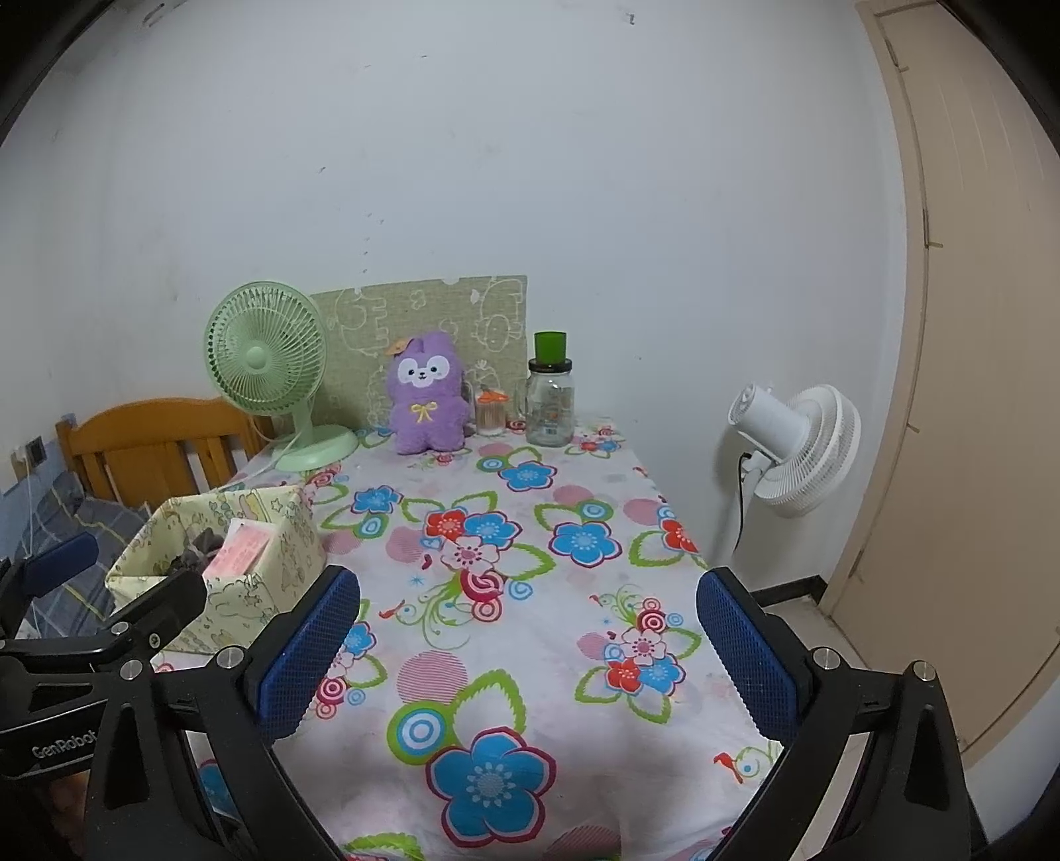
- If someone named the wrong side of the green desk fan at <263, 342> for the white floor fan at <803, 440> from the camera's view, which side would the error say: right or left?
a: left b: right
- a: left
- Which way, right or left in the camera view, would the purple plush toy need to slide to close the horizontal gap with the white floor fan at <803, 440>?
a: right b: left
- a: right
- If the photo were rotated 180 degrees, which side of the green desk fan at <263, 342> would the purple plush toy be on, left or right?
a: left b: right
- a: left
